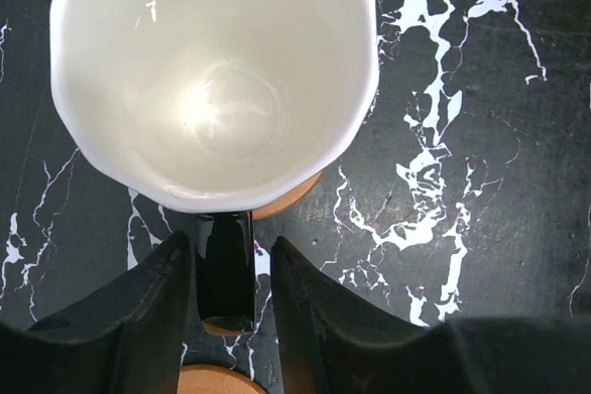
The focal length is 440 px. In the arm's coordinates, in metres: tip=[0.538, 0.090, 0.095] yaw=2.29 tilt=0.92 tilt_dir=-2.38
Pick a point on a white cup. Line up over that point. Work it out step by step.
White cup: pixel (215, 67)
Where the gripper would land: (228, 243)
Error right in the image ≈ -0.003 m
Error up in the image ≈ 0.054 m
Image right, in the arm's axes = (cos(yaw), sin(yaw)) = (cos(2.29), sin(2.29)) = (-0.659, 0.752)
Image up, in the arm's axes = (-sin(yaw), cos(yaw)) = (-0.752, -0.659)
Move = error right · image right + error up · image up = -0.003 · (-0.659, 0.752) + 0.054 · (-0.752, -0.659) = (-0.039, -0.038) m
New position = tip + move = (0.538, 0.090) + (-0.039, -0.038) = (0.499, 0.052) m
Length of the move = √((-0.039)² + (-0.038)²) = 0.054 m
Lined up already (within 0.02 m)? 0.054 ≥ 0.02, so no
